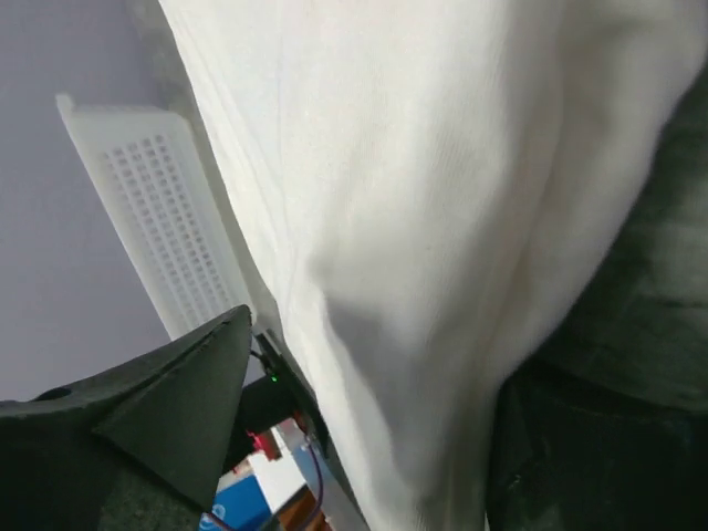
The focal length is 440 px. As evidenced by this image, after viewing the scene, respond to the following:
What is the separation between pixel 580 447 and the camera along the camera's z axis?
0.06m

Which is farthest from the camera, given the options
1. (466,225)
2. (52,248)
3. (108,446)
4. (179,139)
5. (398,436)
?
(52,248)

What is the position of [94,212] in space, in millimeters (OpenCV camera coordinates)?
(-395, -75, 634)

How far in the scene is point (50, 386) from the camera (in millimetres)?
691

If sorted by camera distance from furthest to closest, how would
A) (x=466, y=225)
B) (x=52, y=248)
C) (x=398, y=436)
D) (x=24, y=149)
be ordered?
(x=52, y=248), (x=24, y=149), (x=398, y=436), (x=466, y=225)

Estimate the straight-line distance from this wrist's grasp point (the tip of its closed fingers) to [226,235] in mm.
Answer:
407

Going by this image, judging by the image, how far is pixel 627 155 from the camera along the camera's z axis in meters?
0.07

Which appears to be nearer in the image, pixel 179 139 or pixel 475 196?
pixel 475 196

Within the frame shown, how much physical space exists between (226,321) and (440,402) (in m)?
0.07

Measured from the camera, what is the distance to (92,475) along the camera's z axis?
6.1cm

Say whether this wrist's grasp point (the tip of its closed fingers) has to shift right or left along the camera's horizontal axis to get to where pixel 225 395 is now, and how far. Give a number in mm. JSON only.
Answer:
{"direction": "left", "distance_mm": 31}

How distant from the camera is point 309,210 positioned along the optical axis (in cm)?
13.3

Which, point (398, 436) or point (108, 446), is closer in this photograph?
point (108, 446)

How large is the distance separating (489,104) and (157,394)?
0.08 metres

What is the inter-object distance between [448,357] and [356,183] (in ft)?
0.16

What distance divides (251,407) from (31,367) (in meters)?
0.41

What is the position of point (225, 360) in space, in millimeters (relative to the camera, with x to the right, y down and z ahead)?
(-37, 26, 115)

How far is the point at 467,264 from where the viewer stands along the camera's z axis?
87 mm

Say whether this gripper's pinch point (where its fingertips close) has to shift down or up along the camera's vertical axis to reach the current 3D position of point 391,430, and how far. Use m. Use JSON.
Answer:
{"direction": "down", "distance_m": 0.024}

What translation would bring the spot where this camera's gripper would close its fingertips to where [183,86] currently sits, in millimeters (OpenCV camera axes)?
(-170, -191, 271)

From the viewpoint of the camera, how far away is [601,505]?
5.4 cm

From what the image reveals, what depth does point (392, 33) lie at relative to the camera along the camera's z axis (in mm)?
90

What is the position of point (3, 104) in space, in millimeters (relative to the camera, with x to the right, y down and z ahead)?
(-452, -200, 541)

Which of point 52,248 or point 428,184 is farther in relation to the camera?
point 52,248

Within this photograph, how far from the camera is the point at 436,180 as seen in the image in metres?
0.09
